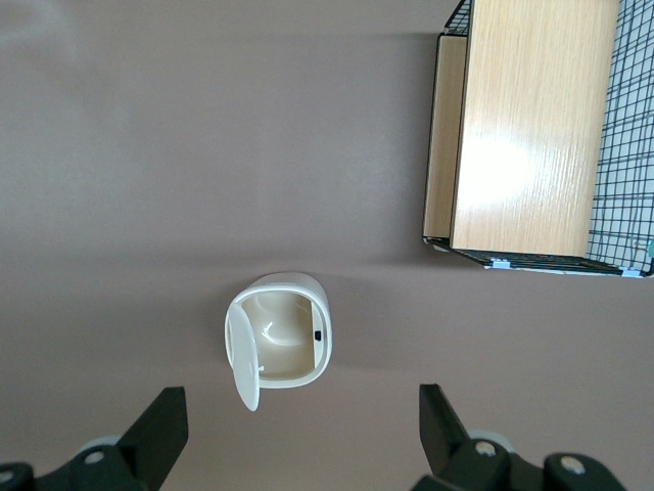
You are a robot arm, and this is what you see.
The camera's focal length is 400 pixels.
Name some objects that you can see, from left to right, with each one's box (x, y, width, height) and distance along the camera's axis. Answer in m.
- white plastic container: [225, 273, 107, 138]; 0.621 m
- light wooden board: [423, 36, 44, 201]; 0.569 m
- black wire mesh rack: [425, 0, 229, 276]; 0.406 m
- light wooden board: [452, 0, 166, 256]; 0.431 m

